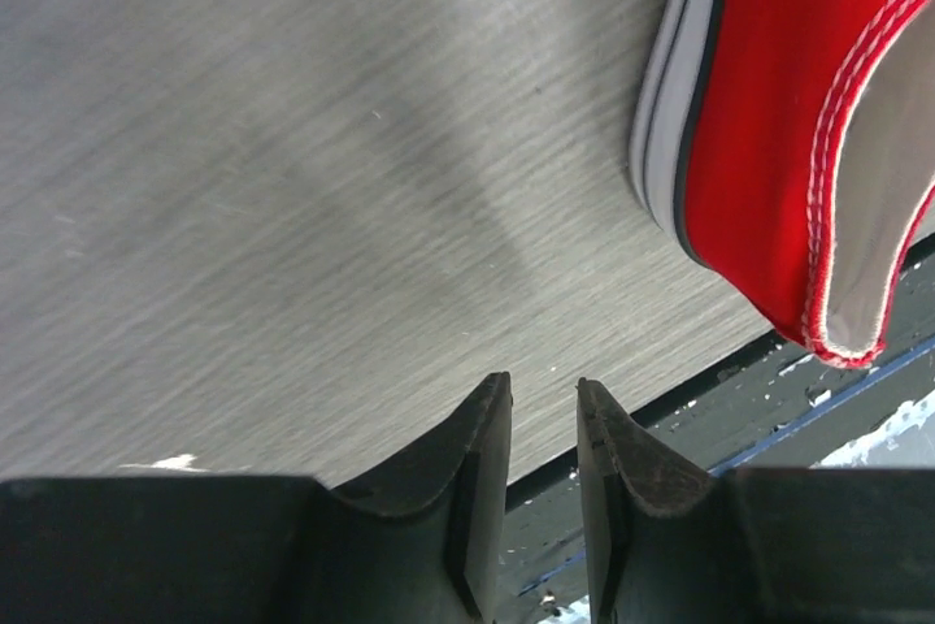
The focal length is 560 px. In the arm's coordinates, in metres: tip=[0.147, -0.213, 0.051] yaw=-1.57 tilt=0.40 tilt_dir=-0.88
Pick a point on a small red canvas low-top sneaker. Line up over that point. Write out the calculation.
Small red canvas low-top sneaker: pixel (812, 98)
Going straight down, the gripper lands at: (498, 296)
Error right in the picture ≈ 0.050 m
Error up in the picture ≈ 0.074 m
Picture right, in the arm's axes = (cos(yaw), sin(yaw)) = (cos(-1.57), sin(-1.57)) = (0.001, -1.000)
Picture up, in the arm's axes = (-sin(yaw), cos(yaw)) = (1.000, 0.001)
Move = error right × picture right + error up × picture up = 0.050 × (0.001, -1.000) + 0.074 × (1.000, 0.001) = (0.074, -0.050) m
Target = tip + move = (0.147, -0.213) + (0.074, -0.050) = (0.221, -0.263) m
Length of the move = √(0.074² + (-0.050)²) = 0.089 m
Lined up already (within 0.02 m)? 0.089 ≥ 0.02, so no
